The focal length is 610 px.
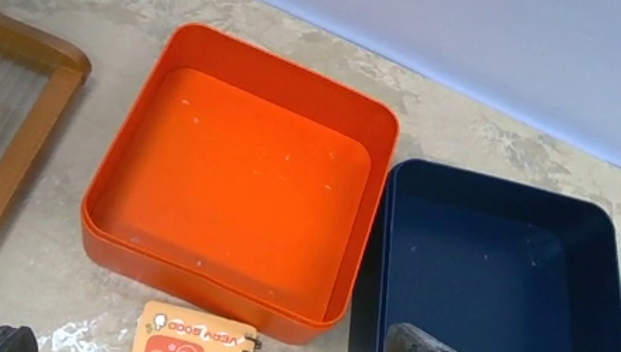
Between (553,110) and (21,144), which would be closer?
(21,144)

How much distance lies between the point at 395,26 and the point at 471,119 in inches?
4.26

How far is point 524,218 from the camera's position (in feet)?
1.716

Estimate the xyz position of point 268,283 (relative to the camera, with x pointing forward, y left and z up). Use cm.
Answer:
(44.0, 3.2, -7.9)

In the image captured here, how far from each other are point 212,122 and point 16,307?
0.672 feet

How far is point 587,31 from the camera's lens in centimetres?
50.9

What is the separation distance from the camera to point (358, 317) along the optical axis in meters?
0.434

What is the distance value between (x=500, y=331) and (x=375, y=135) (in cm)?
18.2

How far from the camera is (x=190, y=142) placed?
47.3 cm

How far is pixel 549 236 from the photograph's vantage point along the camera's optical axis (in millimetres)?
534

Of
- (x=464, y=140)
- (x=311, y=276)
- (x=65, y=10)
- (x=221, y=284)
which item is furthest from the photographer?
(x=464, y=140)

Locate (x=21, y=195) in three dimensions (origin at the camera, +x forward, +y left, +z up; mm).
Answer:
(414, 206, -13)

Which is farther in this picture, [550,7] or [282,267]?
[550,7]

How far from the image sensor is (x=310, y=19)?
56.8cm

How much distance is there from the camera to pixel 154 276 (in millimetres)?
394

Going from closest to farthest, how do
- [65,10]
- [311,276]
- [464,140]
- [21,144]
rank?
[21,144], [311,276], [65,10], [464,140]

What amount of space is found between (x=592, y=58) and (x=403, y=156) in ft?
0.548

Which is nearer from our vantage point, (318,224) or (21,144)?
(21,144)

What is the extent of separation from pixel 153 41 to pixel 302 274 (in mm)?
230

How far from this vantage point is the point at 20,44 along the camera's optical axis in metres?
0.438

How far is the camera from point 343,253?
469 mm

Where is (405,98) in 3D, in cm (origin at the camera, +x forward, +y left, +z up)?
(56.2, -8.2, 6.8)

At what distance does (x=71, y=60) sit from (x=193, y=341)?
223 millimetres
